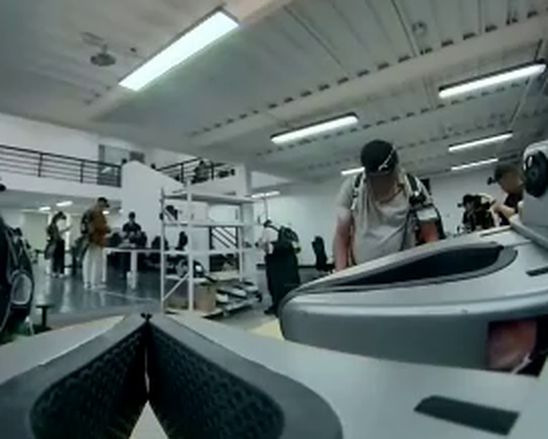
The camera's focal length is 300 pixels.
[request] Range to the spot at pixel (270,73)? Answer in cm. Roughly is fine. Don't use digits.
[reply] Three hundred five centimetres
[request] Range to the spot at pixel (204,135)? Answer in cm. Roughly is fine. Don't use digits.
[reply] Four hundred forty-eight centimetres
[request] Range to the spot at pixel (25,3)? Answer in cm. Roughly is fine. Don't use digits.
[reply] One hundred twenty-eight centimetres
[request] Range to the spot at pixel (260,87)? Answer in cm. Roughly is fine. Don't use digits.
[reply] Three hundred thirty-one centimetres
[request] Range to the spot at pixel (403,39)? Answer in cm. Roughly is fine. Don't use digits.
[reply] Two hundred seventy-four centimetres
[request] Range to the spot at pixel (389,47)? Answer in cm. Roughly is fine. Don't use digits.
[reply] Two hundred eighty-five centimetres
